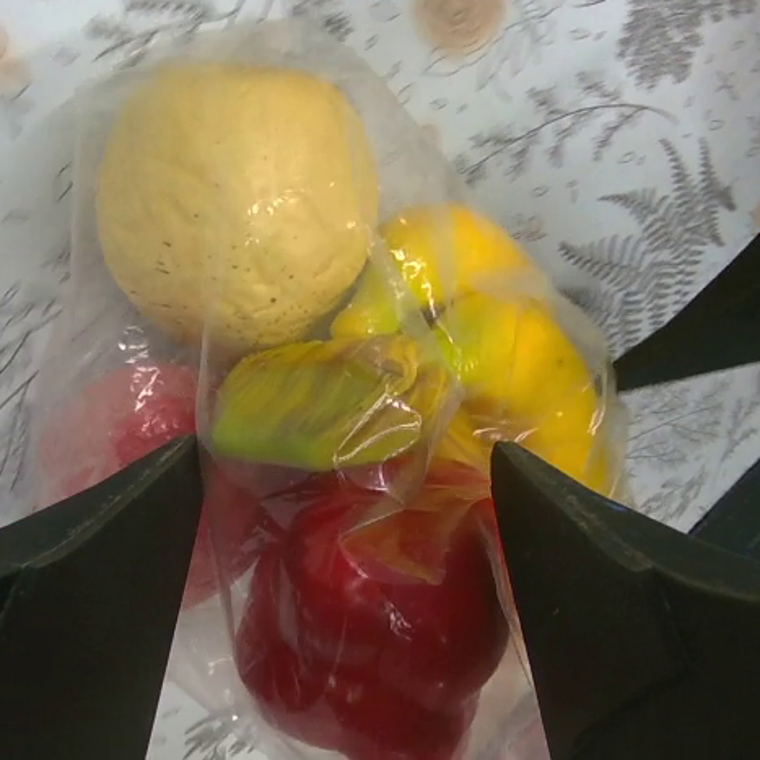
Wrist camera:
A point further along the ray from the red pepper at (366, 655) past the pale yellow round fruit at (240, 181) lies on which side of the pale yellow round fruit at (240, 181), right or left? Left.
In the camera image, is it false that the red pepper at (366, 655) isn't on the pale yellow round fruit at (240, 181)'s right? Yes.
